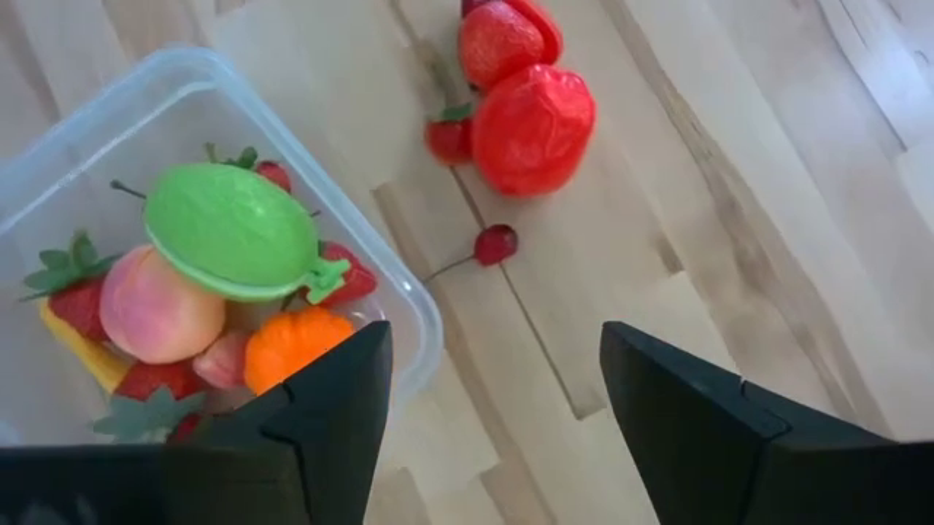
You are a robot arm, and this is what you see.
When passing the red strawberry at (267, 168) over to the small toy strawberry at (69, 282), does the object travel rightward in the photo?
no
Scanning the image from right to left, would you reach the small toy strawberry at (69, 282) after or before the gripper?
after
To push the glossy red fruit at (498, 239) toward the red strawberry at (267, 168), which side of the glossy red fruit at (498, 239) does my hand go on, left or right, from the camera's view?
right
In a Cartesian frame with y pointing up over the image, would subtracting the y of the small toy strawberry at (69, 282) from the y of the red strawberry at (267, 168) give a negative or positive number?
positive
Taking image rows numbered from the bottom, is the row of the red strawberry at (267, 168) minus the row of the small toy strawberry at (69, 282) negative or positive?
positive
